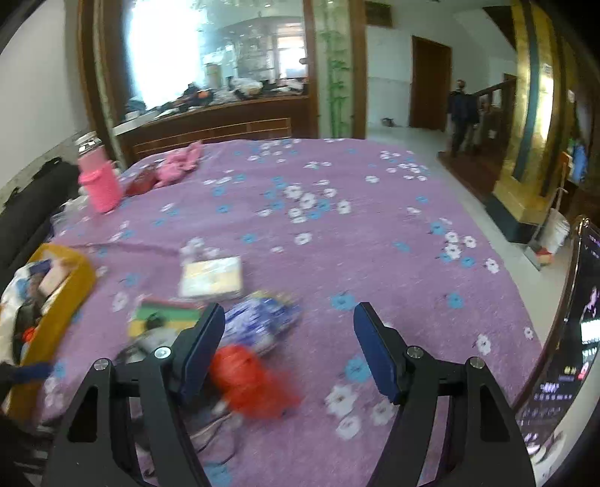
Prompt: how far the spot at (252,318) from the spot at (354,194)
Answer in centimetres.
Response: about 27.0 centimetres

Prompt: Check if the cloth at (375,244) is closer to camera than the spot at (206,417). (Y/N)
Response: N

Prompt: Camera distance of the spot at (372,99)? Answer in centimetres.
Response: about 345.4 centimetres

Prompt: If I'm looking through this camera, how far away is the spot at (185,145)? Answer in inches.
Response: about 43.6 inches

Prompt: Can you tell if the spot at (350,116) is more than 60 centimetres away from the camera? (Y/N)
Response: Y

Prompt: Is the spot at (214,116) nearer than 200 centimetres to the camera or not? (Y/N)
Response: Y

